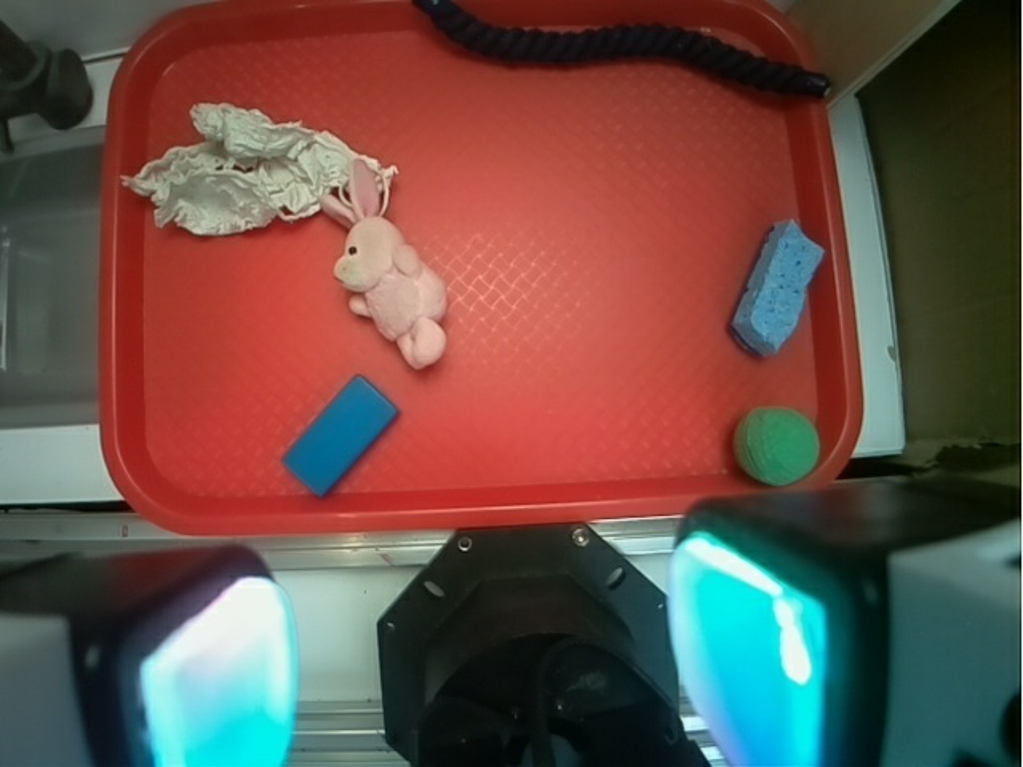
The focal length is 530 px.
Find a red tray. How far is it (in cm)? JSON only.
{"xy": [608, 464], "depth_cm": 29.5}
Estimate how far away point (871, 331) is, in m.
0.302
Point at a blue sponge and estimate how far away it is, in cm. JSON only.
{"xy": [777, 286], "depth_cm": 28.9}
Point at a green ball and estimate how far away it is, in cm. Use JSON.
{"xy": [777, 445], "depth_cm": 27.0}
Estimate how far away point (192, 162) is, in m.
0.284
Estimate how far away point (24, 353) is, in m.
0.301
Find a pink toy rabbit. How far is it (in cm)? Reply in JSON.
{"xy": [389, 280], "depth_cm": 27.1}
